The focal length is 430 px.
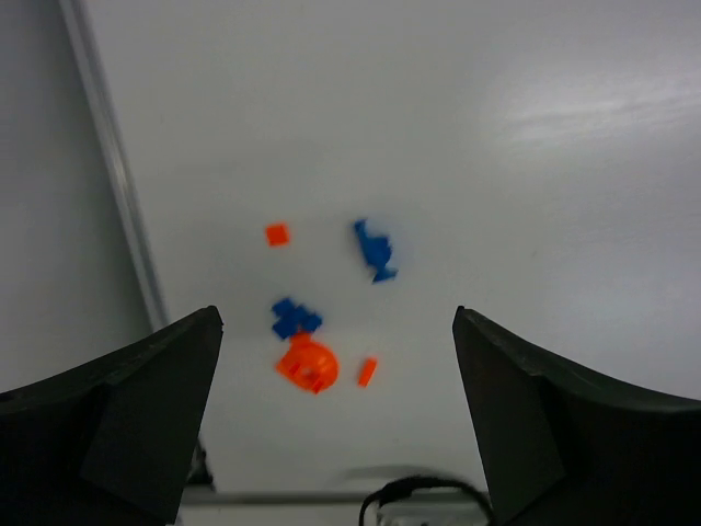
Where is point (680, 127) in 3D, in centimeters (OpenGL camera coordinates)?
(21.3, 8.9, -27.8)

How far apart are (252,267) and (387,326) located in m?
0.119

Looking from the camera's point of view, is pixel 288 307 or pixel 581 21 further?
pixel 288 307

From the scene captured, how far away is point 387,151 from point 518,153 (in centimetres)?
9.1

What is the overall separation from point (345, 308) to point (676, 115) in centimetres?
26.3

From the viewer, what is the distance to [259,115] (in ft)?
1.034

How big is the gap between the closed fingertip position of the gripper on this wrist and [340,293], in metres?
0.194

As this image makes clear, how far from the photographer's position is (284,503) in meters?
0.406

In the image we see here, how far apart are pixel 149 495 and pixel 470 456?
325mm

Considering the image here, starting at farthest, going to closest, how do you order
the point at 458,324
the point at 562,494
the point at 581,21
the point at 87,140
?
the point at 87,140
the point at 581,21
the point at 458,324
the point at 562,494

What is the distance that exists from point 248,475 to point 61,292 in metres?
0.235

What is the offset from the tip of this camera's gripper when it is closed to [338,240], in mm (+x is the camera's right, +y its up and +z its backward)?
(-5, 36, -183)

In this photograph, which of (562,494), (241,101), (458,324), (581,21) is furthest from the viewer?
(241,101)

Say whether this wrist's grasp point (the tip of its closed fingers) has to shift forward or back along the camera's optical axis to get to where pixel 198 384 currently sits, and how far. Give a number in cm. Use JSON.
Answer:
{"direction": "back", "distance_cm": 2.1}

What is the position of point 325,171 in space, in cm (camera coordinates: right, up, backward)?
(-2.1, 6.8, -31.9)

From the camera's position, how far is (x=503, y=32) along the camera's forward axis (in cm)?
27.8

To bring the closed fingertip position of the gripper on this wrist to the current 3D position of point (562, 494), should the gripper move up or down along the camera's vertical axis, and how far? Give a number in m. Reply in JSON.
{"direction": "down", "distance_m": 0.021}

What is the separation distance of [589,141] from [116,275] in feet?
1.296

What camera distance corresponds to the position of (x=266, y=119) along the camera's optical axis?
1.035 feet

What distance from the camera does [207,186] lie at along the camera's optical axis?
33.6 cm

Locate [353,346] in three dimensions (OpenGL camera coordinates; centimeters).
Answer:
(-0.1, -6.9, -35.4)

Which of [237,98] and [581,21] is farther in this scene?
[237,98]

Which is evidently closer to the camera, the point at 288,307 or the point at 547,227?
the point at 547,227

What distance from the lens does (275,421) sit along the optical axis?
385 mm

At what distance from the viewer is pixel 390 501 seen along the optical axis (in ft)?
1.247

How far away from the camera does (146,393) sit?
9.7 centimetres

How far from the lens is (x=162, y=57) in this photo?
1.031 feet
